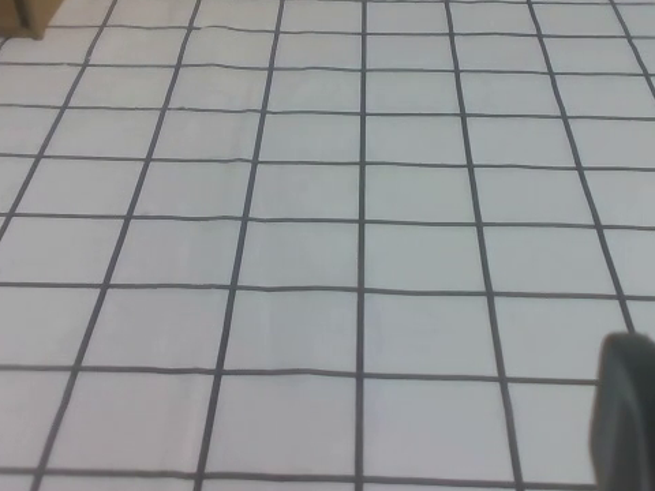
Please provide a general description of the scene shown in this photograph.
The photograph shows a pale surface marked with a grid of dark lines, viewed at an angle. A dark, rounded object, possibly part of a gripper, is visible at the lower right edge, and part of a brown object appears in the upper left corner. The rest of the surface is empty.
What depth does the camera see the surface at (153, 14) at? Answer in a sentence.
The distance between the lens and the surface at (153, 14) is 46.2 centimeters.
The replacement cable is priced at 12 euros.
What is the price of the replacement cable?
The replacement cable is priced at 12 euros.
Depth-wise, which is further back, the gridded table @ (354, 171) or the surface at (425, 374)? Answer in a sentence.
Of the gridded table @ (354, 171) and the surface at (425, 374), the one sitting further away is the gridded table @ (354, 171).
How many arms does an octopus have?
An octopus has eight arms.
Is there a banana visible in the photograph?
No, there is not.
